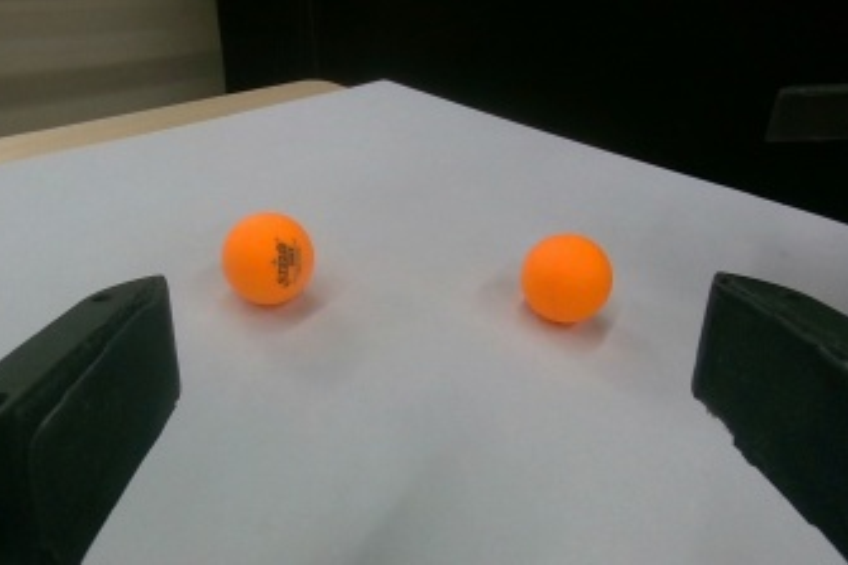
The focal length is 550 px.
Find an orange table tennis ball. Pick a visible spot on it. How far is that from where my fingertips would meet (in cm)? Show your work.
Where the fingertips would meet: pixel (426, 297), depth ≈ 11.4 cm
Orange table tennis ball: pixel (267, 244), depth ≈ 22.6 cm
Ahead = object depth - fingertip depth = 22.6 - 11.4 = 11.2 cm
Right of the fingertips ≈ -5.6 cm
Down from the fingertips ≈ -1.4 cm
Total distance = √(ahead² + right² + down²) = √(11.2² + (-5.6)² + (-1.4)²) = 12.6 cm
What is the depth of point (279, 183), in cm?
35.3
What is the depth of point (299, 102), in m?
0.487
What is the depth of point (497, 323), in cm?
25.4
